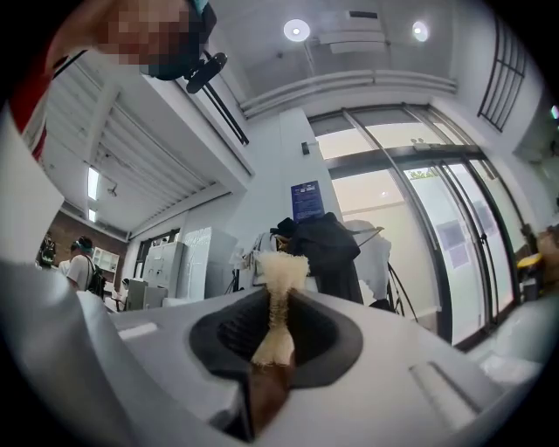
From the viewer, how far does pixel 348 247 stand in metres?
0.592

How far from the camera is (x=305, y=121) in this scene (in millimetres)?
2057

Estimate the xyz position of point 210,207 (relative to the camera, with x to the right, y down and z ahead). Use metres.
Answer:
(-1.112, -0.242, 1.906)

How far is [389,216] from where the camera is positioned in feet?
4.242

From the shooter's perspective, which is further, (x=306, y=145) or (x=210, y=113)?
(x=306, y=145)

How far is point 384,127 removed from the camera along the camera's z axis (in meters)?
1.855

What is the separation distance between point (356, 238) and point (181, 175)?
245.0 cm

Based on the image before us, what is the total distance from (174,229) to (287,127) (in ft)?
10.022

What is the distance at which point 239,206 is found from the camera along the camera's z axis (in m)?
1.653

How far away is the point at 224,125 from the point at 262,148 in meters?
0.905

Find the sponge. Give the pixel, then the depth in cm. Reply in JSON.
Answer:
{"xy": [279, 273], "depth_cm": 10.4}

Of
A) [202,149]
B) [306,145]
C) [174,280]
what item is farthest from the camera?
[306,145]

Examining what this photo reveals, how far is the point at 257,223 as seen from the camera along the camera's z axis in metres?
1.424

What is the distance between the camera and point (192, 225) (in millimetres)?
1887

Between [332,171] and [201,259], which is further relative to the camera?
[332,171]

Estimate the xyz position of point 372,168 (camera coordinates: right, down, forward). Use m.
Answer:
(1.346, -0.804, 1.617)

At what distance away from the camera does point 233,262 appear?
97.5cm

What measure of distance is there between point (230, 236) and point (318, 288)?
41.55 inches
